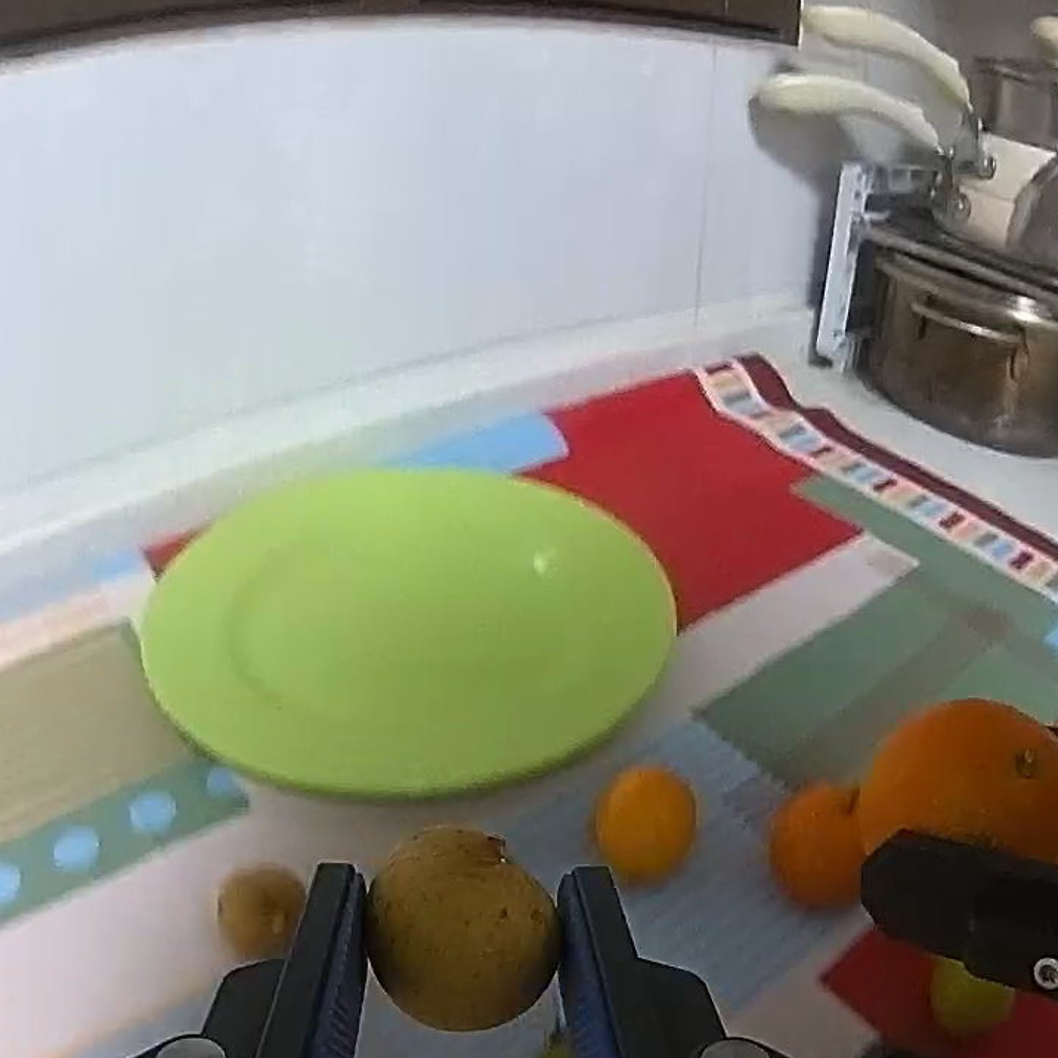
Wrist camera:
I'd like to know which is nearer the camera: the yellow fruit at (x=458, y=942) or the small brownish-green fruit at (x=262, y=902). The yellow fruit.
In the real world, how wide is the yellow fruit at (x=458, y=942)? Approx. 0.9 inches.
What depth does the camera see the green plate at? Approx. 14.8 inches.
